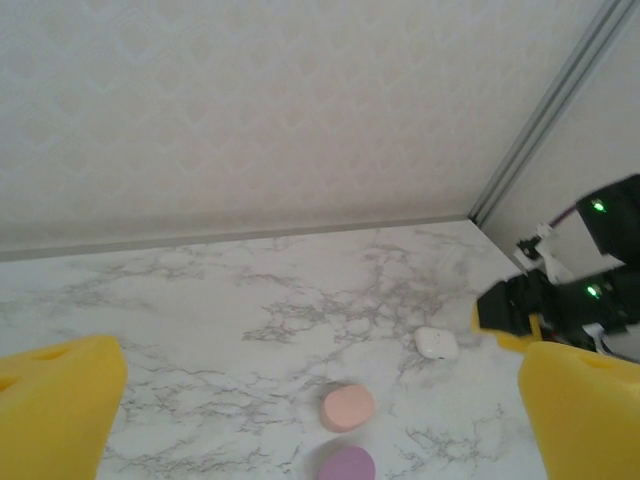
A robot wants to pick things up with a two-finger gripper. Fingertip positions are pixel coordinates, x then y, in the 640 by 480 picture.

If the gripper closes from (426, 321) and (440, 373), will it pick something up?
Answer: Yes

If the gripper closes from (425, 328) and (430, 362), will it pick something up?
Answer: Yes

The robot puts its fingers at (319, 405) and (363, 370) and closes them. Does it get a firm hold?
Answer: No

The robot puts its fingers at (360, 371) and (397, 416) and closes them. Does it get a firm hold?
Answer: No

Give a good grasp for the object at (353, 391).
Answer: [[330, 388], [361, 440]]

